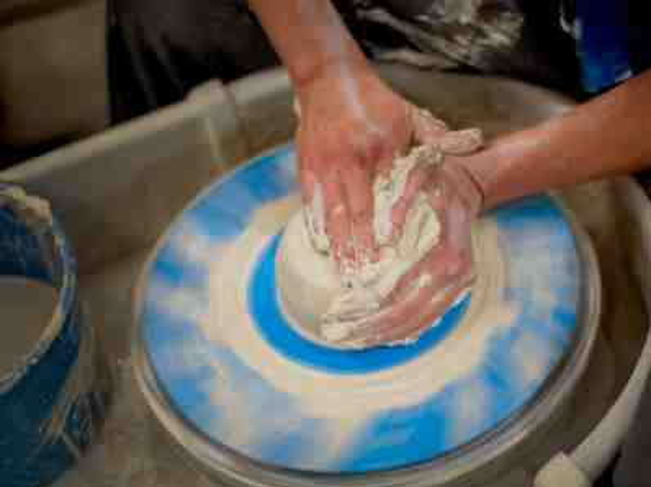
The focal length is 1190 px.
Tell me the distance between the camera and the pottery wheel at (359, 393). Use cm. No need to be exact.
86 cm
